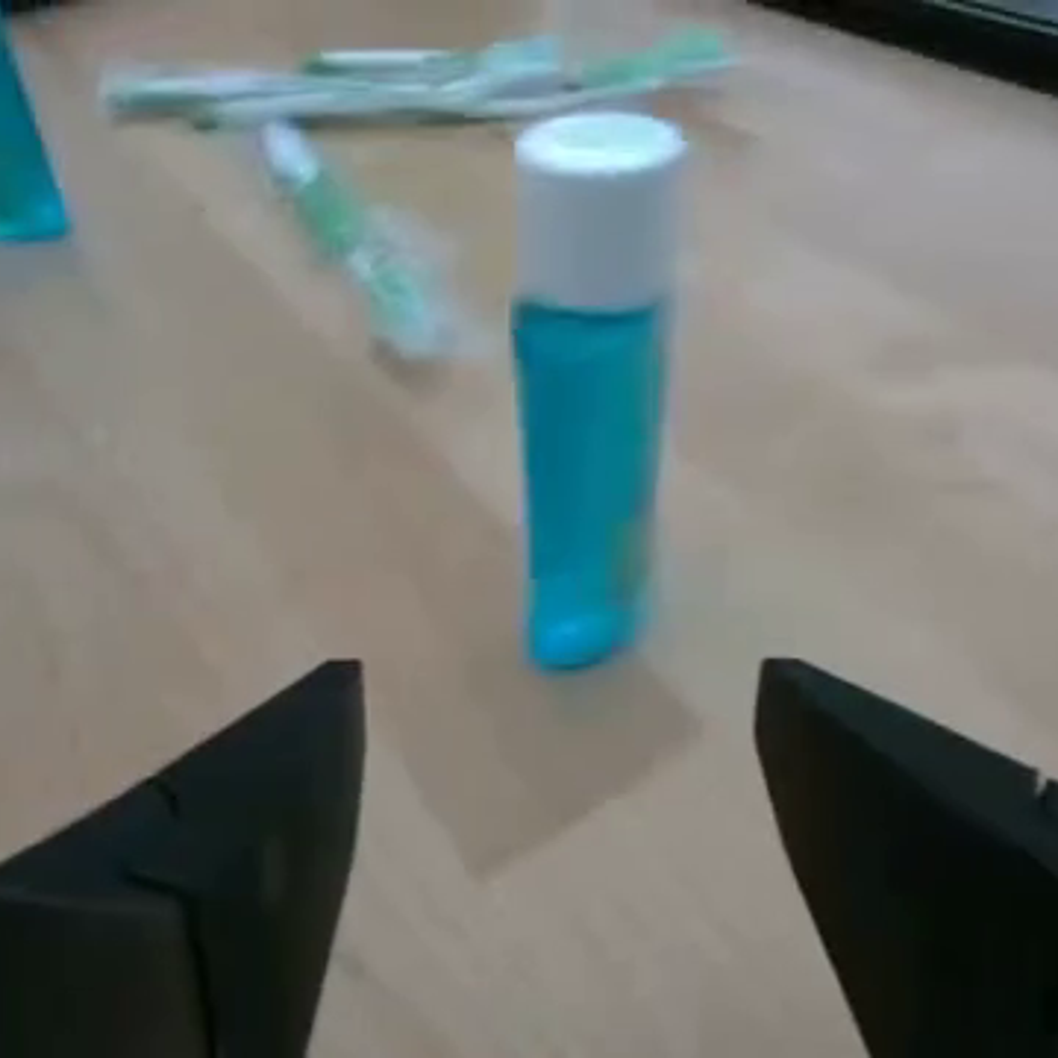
Q1. I'd like to know the width of the small blue white-capped tube @ (598, 160). Measure in mm.
A1. about 21 mm

